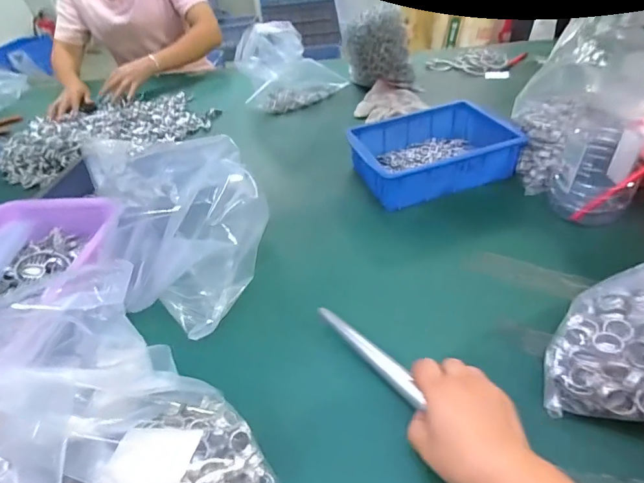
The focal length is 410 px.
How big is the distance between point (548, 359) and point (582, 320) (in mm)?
49

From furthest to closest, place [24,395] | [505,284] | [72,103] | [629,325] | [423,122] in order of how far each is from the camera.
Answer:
[72,103] → [423,122] → [505,284] → [629,325] → [24,395]

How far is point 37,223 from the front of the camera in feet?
1.912

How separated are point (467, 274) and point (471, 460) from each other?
28.1cm

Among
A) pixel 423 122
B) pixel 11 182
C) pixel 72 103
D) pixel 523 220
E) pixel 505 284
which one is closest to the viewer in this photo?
pixel 505 284

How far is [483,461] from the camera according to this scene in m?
0.283

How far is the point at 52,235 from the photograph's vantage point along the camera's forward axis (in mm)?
585

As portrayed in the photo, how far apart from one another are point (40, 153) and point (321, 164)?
1.922 ft

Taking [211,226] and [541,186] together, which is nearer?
[211,226]

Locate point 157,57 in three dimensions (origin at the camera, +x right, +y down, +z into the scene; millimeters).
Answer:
(-446, -499, 1108)

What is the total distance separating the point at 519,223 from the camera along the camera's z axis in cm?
58.8

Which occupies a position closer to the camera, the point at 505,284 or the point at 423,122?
the point at 505,284

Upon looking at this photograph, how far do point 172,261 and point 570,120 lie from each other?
23.71 inches

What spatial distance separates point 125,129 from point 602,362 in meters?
0.958

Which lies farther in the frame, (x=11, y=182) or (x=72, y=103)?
(x=72, y=103)

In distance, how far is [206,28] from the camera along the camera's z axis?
3.830ft

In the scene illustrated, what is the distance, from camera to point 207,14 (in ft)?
3.859

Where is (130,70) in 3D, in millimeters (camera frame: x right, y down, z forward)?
(-500, -446, 1068)

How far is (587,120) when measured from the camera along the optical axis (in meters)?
0.617

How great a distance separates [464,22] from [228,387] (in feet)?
7.426

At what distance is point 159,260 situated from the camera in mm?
469

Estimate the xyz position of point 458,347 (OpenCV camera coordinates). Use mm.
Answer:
(151, 117, 453)

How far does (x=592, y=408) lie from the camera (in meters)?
0.360
